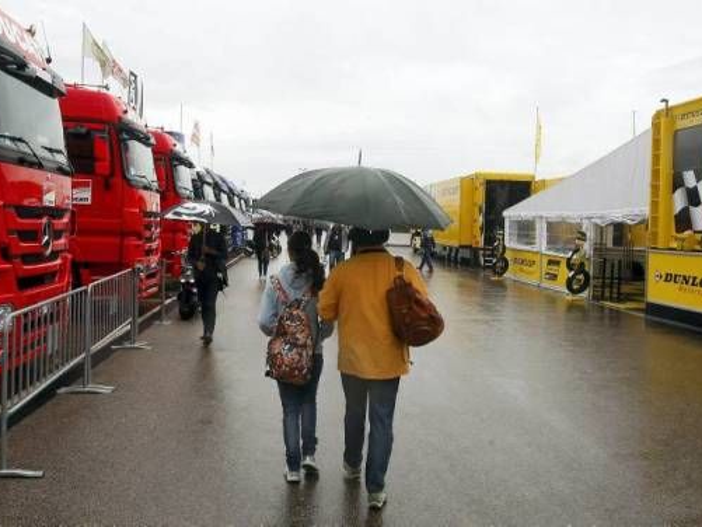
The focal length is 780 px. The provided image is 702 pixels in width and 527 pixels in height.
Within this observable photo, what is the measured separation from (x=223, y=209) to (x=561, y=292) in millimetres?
12390

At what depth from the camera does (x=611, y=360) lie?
10.2m

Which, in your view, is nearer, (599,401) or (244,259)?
(599,401)

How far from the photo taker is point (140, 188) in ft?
39.9

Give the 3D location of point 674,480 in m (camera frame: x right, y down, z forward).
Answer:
(2.23, 1.49, 5.41)

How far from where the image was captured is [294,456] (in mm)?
5082

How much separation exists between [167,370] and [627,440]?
16.2ft

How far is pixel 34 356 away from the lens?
19.4ft

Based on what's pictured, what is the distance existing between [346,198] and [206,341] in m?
6.55

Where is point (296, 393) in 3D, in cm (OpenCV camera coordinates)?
(-36, 85, 507)

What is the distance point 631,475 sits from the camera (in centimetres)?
546

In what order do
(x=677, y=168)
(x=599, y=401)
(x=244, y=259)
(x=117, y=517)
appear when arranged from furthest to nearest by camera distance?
(x=244, y=259) → (x=677, y=168) → (x=599, y=401) → (x=117, y=517)

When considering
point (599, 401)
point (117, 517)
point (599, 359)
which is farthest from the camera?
point (599, 359)

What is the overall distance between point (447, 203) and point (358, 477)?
30.3 m

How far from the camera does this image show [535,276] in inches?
896

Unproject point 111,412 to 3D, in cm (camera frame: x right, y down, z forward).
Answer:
(-211, 131, 678)

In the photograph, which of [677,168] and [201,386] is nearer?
[201,386]

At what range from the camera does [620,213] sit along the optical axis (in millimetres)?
16708

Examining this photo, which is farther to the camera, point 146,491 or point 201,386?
point 201,386

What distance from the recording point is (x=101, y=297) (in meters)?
7.99

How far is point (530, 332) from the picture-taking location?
41.6 ft

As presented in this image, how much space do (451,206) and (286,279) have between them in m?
29.1

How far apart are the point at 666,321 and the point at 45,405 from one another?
36.9ft
